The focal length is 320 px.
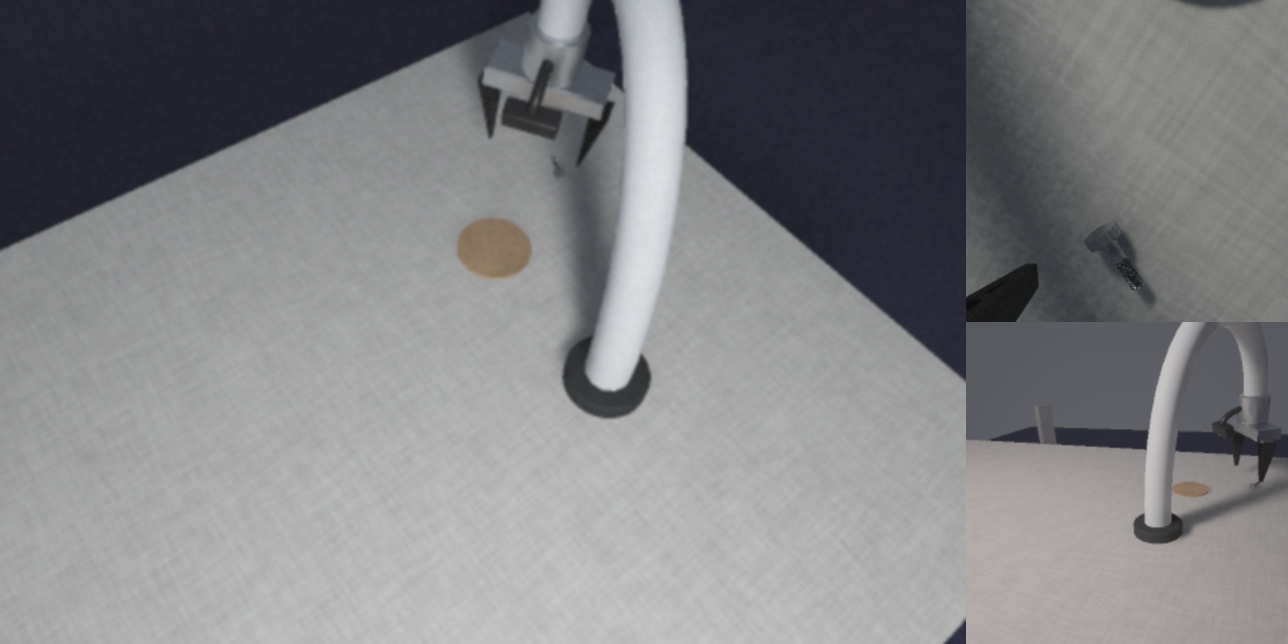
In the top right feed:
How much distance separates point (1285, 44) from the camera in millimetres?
109

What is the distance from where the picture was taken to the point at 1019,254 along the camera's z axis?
0.15 metres

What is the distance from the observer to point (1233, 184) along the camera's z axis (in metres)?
0.13

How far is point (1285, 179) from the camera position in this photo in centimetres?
12.1

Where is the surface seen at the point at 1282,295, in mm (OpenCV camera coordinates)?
(71, 62, 133)

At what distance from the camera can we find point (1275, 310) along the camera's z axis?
13.5 cm

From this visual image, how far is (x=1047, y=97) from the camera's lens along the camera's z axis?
0.13 meters

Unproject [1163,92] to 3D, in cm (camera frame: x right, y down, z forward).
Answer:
(1.5, -2.7, 12.3)

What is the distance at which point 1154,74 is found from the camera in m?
0.12

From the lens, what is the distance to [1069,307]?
153mm

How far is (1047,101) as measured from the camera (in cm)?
13.2
